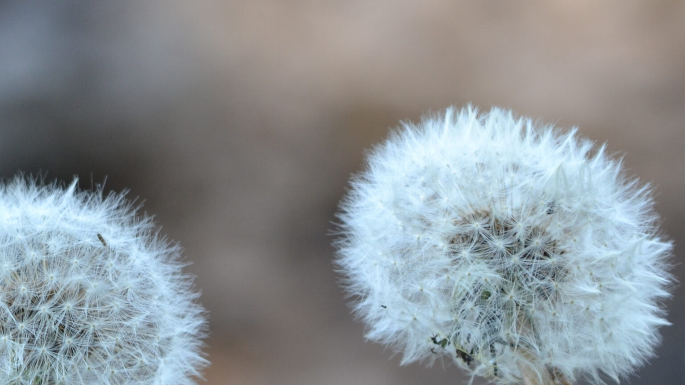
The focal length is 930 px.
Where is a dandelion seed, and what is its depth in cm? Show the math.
Location: (503, 249)
Edge pixels: (345, 201), (664, 297)
Size in pixels = √((664 - 345)² + (297 - 201)²) = 333 px
Actual size ≈ 4.3 cm
Distance = focal length · actual size / size in pixels = 930 · 4.3 / 333 = 12.0 cm
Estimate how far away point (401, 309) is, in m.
0.123
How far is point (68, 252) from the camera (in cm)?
12.5
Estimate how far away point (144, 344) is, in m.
0.128
